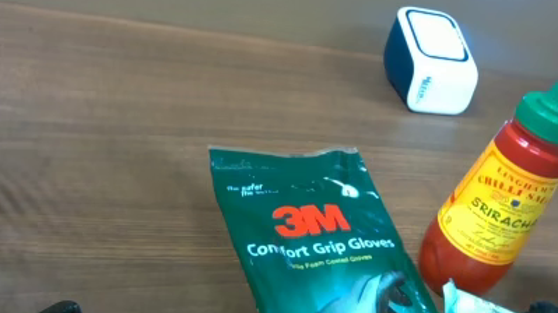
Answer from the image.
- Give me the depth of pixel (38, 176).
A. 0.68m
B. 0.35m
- B
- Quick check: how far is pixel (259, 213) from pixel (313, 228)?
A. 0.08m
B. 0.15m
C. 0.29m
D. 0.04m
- D
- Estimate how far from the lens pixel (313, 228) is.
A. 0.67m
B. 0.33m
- B
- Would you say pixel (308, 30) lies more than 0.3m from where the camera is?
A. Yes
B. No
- A
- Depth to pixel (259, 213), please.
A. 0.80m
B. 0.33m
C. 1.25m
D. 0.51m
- B
